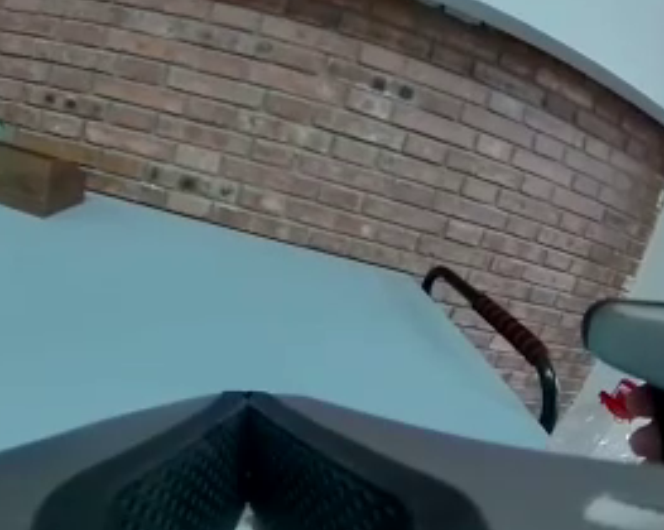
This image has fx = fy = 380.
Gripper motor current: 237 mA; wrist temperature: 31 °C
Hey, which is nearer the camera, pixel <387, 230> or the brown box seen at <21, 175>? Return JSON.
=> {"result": "brown box seen at <21, 175>"}
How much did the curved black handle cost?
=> Can't tell from the photo
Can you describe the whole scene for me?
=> A pale blue flat surface stands in front of a brick wall, with a brown block-like object on the left and a curved dark handle with a ridged brown grip on the right. Dark gripper fingers with textured pads show at the bottom. At the right edge there are fingertips near something red and a rounded greyish object.
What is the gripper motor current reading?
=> 237 mA
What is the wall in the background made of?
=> Brick
